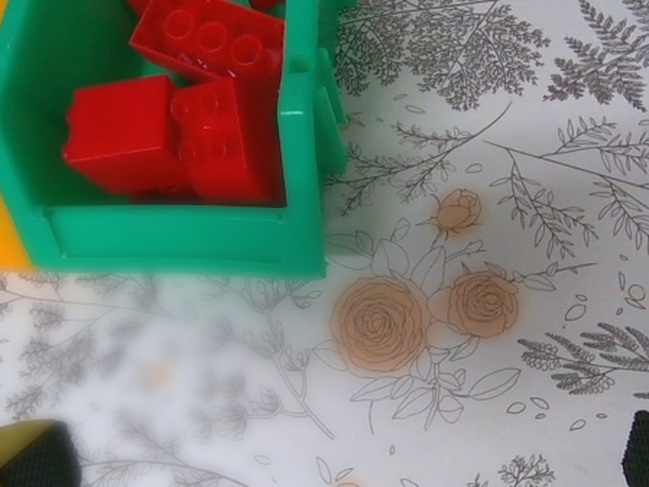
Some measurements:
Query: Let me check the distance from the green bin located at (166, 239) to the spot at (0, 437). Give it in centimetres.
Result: 13.0
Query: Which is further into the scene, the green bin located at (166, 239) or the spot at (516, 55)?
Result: spot at (516, 55)
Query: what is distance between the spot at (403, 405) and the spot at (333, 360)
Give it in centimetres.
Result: 3.2
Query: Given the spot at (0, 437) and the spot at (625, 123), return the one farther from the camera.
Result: spot at (625, 123)
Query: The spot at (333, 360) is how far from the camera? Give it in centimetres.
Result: 22.5
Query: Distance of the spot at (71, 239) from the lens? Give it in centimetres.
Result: 21.7
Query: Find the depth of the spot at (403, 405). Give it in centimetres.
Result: 21.3
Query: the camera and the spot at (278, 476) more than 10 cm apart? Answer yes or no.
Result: Yes
